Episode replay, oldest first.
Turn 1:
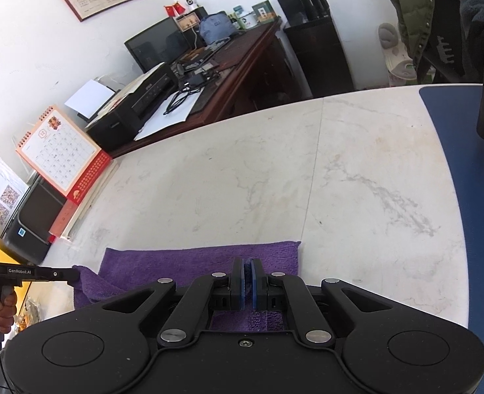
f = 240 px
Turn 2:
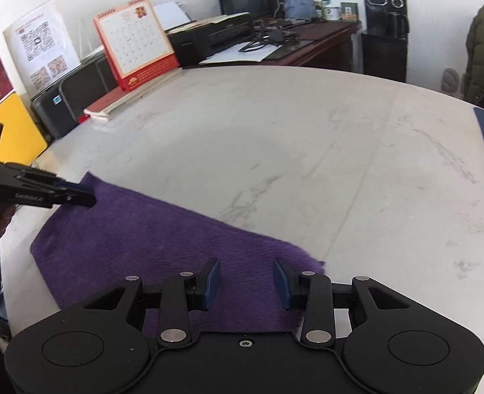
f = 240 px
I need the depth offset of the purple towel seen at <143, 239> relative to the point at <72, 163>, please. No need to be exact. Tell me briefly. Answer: About -20 cm.
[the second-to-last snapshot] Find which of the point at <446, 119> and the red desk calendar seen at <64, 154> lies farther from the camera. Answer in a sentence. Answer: The red desk calendar seen at <64, 154> is the farther one.
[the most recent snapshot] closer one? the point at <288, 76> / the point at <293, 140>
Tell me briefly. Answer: The nearer one is the point at <293, 140>.
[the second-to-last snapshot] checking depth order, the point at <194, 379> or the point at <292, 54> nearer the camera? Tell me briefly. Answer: I'd say the point at <194, 379>.
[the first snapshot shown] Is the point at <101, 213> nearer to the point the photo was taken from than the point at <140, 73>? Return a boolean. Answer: True
